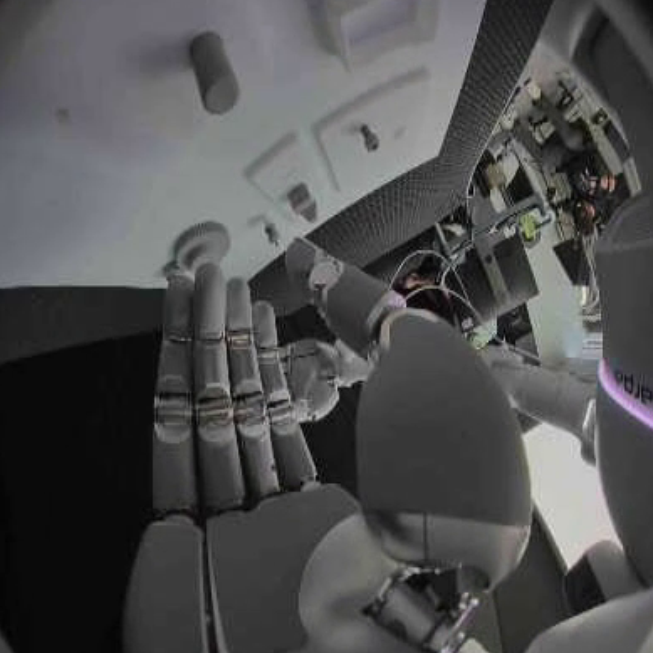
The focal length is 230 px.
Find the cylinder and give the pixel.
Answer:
(212,73)

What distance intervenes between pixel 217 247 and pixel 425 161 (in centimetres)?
29.6

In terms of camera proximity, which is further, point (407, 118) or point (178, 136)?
point (407, 118)

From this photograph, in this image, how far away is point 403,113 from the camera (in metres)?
0.18

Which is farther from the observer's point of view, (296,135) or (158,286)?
(158,286)

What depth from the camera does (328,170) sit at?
8.58 inches

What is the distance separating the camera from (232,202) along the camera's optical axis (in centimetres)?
19.1

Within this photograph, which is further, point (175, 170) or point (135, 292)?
point (135, 292)

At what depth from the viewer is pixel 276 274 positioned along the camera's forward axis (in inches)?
16.81

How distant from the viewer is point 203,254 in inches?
8.11

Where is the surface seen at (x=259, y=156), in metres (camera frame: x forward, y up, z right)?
(0.162, 0.112, -0.053)

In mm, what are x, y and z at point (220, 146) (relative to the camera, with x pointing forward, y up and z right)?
(133, 105, -74)

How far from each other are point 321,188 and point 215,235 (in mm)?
123

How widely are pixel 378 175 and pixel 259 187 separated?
0.16 metres

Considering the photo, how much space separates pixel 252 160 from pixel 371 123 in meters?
0.11

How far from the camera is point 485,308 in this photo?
106.6 cm

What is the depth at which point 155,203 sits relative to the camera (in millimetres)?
135

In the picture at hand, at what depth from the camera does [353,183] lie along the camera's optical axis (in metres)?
0.27
